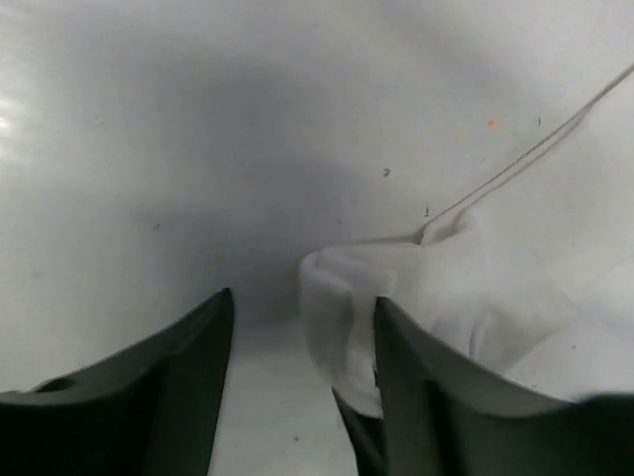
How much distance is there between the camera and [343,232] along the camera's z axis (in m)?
0.160

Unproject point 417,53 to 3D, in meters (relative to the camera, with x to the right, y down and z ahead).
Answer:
(0.031, -0.056, 0.140)

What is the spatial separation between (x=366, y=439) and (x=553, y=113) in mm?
140

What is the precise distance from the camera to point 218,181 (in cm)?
13.6

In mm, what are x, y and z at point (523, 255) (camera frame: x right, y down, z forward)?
(91, 8, 199)

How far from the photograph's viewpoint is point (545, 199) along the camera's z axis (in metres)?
0.188

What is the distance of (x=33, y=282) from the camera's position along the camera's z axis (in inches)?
5.12

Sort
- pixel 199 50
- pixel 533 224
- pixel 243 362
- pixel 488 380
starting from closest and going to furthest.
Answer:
pixel 488 380
pixel 199 50
pixel 243 362
pixel 533 224

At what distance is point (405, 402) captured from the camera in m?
0.098

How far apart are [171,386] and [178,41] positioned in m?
0.084

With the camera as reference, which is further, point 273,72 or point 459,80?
point 459,80

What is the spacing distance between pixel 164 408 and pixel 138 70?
82 mm

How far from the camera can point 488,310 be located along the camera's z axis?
0.208 meters

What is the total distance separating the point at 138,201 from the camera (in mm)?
130

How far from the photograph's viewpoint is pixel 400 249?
0.172 meters

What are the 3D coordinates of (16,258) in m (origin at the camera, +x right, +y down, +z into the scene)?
(-0.083, 0.006, 0.125)

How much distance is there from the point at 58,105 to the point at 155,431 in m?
0.082

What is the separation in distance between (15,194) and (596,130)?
203 mm

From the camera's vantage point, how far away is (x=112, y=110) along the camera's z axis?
0.386ft

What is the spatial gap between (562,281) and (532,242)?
0.127 feet

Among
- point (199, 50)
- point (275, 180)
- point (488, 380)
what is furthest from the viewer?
point (275, 180)

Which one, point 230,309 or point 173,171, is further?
point 230,309

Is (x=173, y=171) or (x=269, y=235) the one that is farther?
(x=269, y=235)
